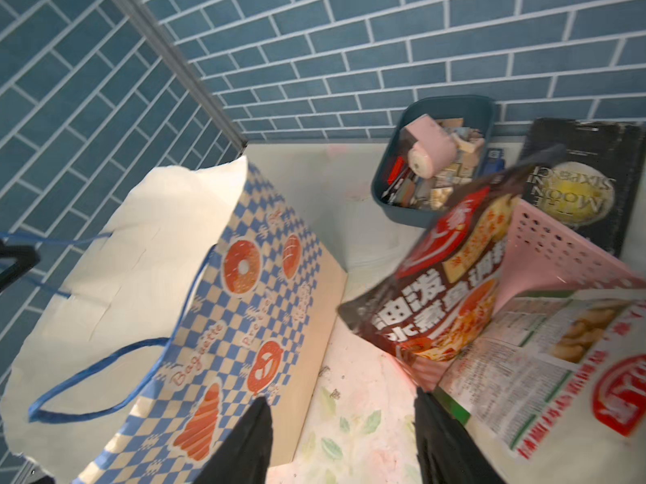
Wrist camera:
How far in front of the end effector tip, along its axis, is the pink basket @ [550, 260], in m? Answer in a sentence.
The pink basket @ [550, 260] lies ahead of the gripper tips, along the gripper axis, by 0.262 metres.

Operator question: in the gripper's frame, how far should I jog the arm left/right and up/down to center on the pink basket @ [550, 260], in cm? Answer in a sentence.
To line the gripper up with the pink basket @ [550, 260] in its own frame, it should move 28.4 centimetres to the right and 8.7 centimetres down.

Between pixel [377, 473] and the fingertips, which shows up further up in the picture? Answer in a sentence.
In the picture, the fingertips appear further up.

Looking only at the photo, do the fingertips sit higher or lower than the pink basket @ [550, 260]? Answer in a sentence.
The fingertips are lower in the photo.

